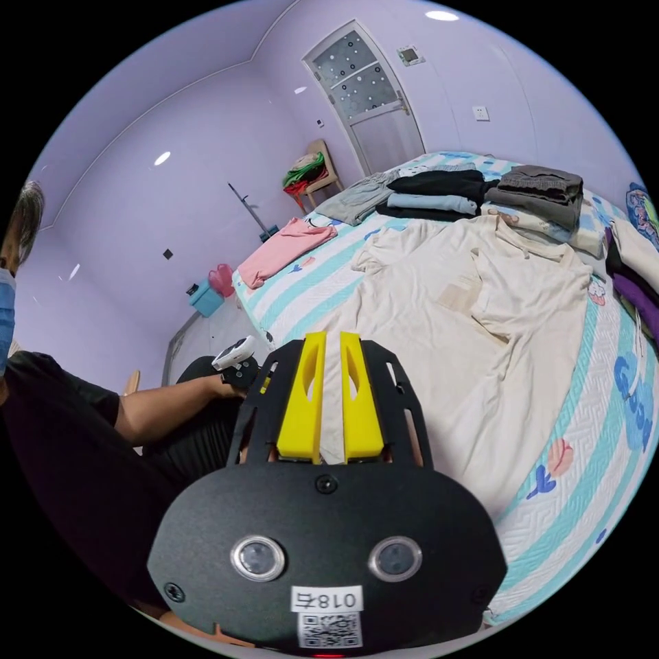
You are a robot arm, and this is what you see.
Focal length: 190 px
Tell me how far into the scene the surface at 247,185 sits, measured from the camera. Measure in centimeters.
157.1 centimeters.

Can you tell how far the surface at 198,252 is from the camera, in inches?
68.3 inches.

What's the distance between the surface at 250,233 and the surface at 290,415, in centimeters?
235.4 centimeters.

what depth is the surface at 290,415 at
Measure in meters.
0.069 meters.

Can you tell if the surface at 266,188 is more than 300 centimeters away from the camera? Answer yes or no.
No.

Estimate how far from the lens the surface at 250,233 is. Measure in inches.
74.6 inches.

